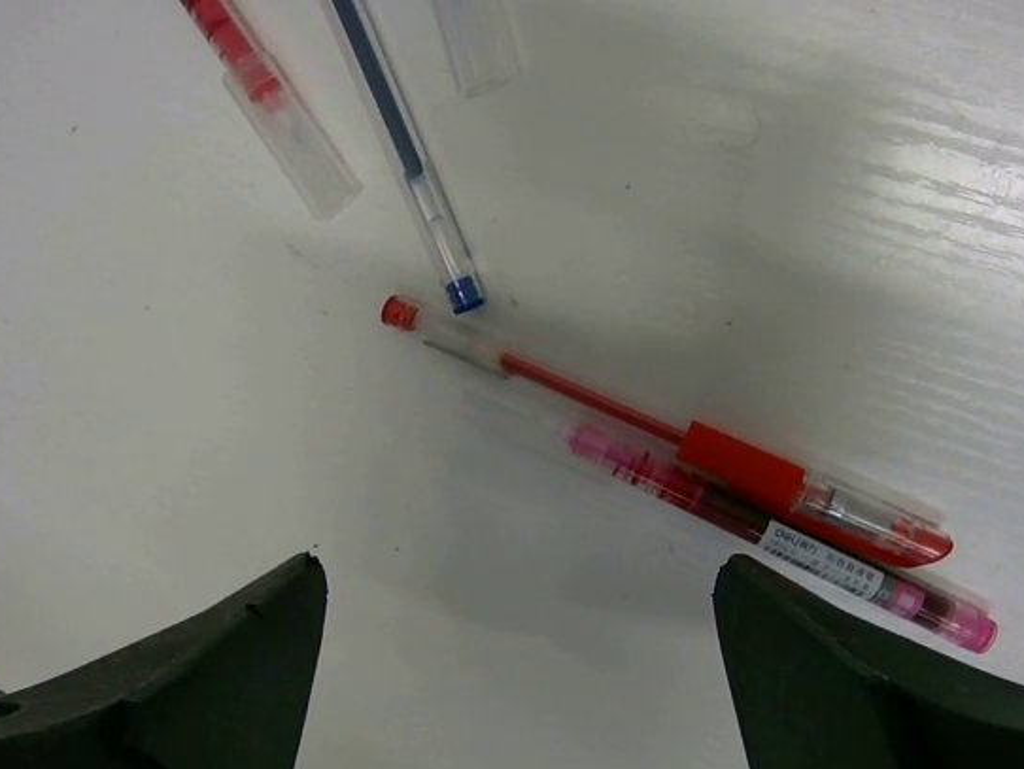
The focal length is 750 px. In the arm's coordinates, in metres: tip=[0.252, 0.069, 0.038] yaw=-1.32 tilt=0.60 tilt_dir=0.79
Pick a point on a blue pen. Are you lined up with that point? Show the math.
Blue pen: pixel (429, 203)
Where the gripper would land if lowered straight down: (588, 477)
Error right in the image: about -0.039 m
Error up in the image: about 0.069 m
Image right, in the arm's axes = (cos(yaw), sin(yaw)) = (cos(-1.32), sin(-1.32)) = (0.248, -0.969)
Image up, in the arm's axes = (-sin(yaw), cos(yaw)) = (0.969, 0.248)
Move = error right * image right + error up * image up = -0.039 * (0.248, -0.969) + 0.069 * (0.969, 0.248) = (0.057, 0.055) m
New position = tip + move = (0.252, 0.069) + (0.057, 0.055) = (0.309, 0.124) m
Length of the move = sqrt(0.057^2 + 0.055^2) = 0.079 m
Lined up (within 0.02 m)? 0.079 >= 0.02, so no
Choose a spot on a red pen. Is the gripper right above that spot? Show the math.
Red pen: pixel (828, 509)
Where the gripper would land if lowered straight down: (588, 477)
Error right in the image: about 0.059 m
Error up in the image: about 0.001 m
Image right, in the arm's axes = (cos(yaw), sin(yaw)) = (cos(-1.32), sin(-1.32)) = (0.248, -0.969)
Image up, in the arm's axes = (-sin(yaw), cos(yaw)) = (0.969, 0.248)
Move = error right * image right + error up * image up = 0.059 * (0.248, -0.969) + 0.001 * (0.969, 0.248) = (0.016, -0.057) m
New position = tip + move = (0.252, 0.069) + (0.016, -0.057) = (0.268, 0.012) m
Length of the move = sqrt(0.016^2 + (-0.057)^2) = 0.059 m
Lined up (within 0.02 m)? 0.059 >= 0.02, so no
